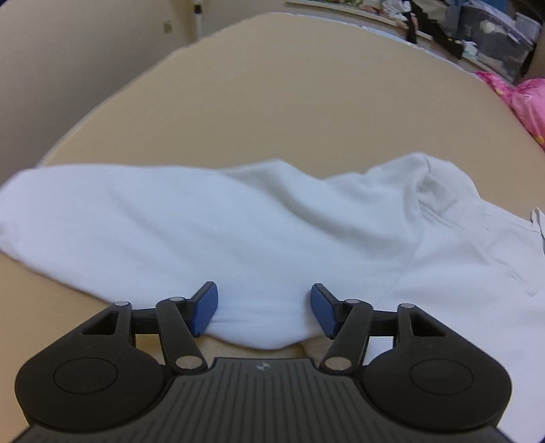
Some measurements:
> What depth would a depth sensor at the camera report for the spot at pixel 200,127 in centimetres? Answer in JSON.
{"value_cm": 26.5}
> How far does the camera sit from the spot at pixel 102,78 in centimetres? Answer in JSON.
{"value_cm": 101.9}
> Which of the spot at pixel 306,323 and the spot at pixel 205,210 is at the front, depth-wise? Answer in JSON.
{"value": "spot at pixel 306,323"}
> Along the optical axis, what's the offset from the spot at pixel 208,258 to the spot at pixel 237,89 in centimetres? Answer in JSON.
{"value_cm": 16.6}
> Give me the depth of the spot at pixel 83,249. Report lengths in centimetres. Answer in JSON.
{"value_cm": 15.4}
